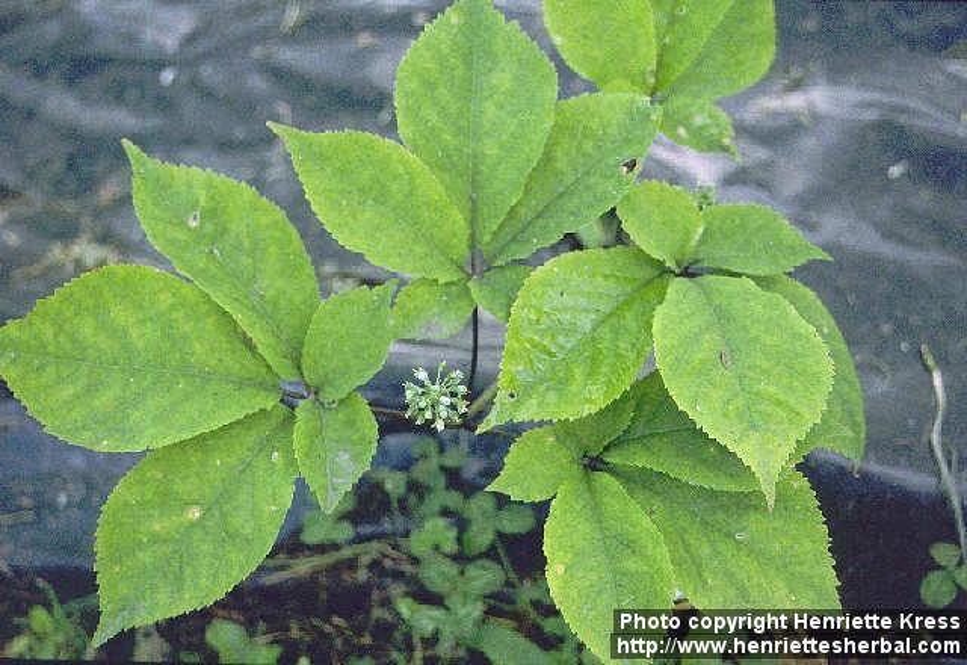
[request] Kindly provide the distance between the green stem near <939, 448> and the flower umbel near <435, 398>. Report lengths in cm.
[reply] 27.1
[request] How far away from the viewer does the flower umbel near <435, 398> sit? Report lengths in cm.
[reply] 46.8
[request] Pick the nearer of point <828, 21> and the green stem near <939, 448>.
[reply] green stem near <939, 448>
[request] ok so point <683, 103> and the pointed leaflet near <194, 520>, which one is further away from the camera in this shot
[reply] point <683, 103>
[request] Depth estimate for point <11, 148>, please. Report lengths in cm.
[reply] 67.4
[request] What depth would a depth sensor at the camera report for point <845, 556>? Report lengths in cm.
[reply] 57.8
[request] how far away is point <828, 21> from the pointed leaflet near <194, 520>
Report lengths in cm.
[reply] 48.4
